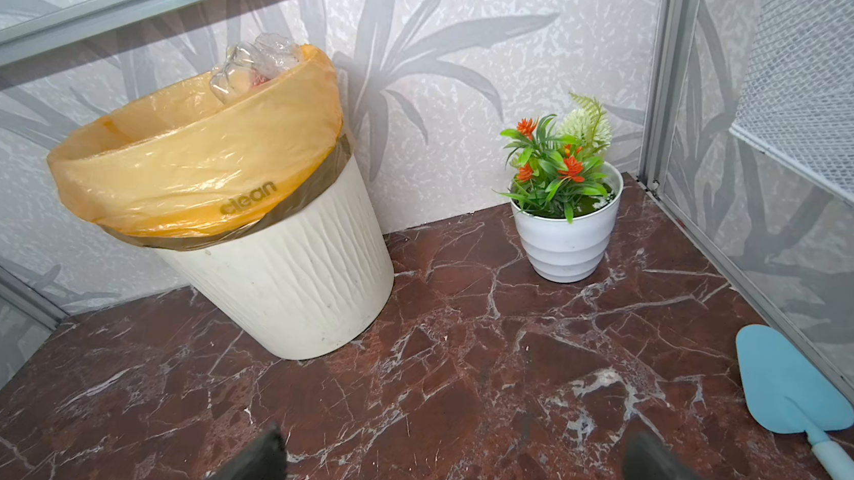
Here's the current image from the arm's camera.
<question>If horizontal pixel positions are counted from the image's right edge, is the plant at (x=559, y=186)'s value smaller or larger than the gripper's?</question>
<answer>smaller</answer>
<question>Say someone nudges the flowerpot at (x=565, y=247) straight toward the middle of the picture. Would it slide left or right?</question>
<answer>left</answer>
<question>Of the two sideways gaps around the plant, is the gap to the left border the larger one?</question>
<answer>yes</answer>
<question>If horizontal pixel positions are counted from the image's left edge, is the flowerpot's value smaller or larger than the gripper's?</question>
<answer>larger</answer>
